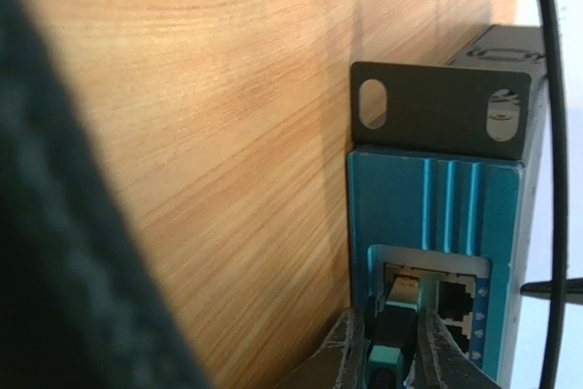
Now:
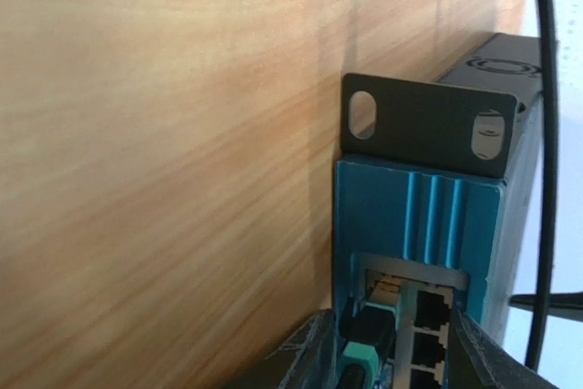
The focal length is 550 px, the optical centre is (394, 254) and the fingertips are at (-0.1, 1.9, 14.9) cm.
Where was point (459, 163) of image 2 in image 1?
[475, 146]
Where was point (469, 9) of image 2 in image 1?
[465, 3]
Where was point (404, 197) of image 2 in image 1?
[420, 185]
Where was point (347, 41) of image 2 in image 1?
[345, 48]
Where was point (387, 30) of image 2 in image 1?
[386, 31]
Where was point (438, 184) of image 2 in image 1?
[455, 169]
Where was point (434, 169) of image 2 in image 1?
[450, 154]
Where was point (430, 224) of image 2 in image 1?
[448, 211]
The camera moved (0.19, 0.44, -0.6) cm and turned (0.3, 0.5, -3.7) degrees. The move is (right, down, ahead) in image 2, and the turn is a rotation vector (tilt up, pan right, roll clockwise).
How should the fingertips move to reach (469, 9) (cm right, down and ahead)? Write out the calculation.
Same point in image 1: (465, 3)
Lens distortion: small
Without the rotation = (465, 3) rotated by (-0.3, -0.5, 3.7) degrees = (476, 12)
Parallax in x = 476 - 469 = 7 px, too small to triangulate
Estimated depth ≈ 28.0 cm
Right of the camera = (x - centre x) * depth / focal length = (469 - 394) * 28.0 / 550 = 3.8 cm
Down from the camera = (y - centre y) * depth / focal length = (9 - 254) * 28.0 / 550 = -12.5 cm
From the fingertips = (right, down, depth) - fingertips = (3.8, -12.5, 28.0) - (-0.1, 1.9, 14.9) = (3.9, -14.4, 13.1) cm
Would closing now pinch that exact spot? no
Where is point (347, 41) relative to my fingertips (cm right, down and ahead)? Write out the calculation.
Same point in image 1: (345, 48)
Lens distortion: small
Without the rotation = (345, 48) rotated by (-0.3, -0.5, 3.7) degrees = (354, 48)
Parallax in x = 354 - 347 = 7 px, too small to triangulate
Estimated depth ≈ 13.3 cm
Right of the camera = (x - centre x) * depth / focal length = (347 - 394) * 13.3 / 550 = -1.1 cm
Down from the camera = (y - centre y) * depth / focal length = (41 - 254) * 13.3 / 550 = -5.2 cm
From the fingertips = (right, down, depth) - fingertips = (-1.1, -5.2, 13.3) - (-0.1, 1.9, 14.9) = (-1.0, -7.1, -1.6) cm
Would closing now pinch that exact spot? no
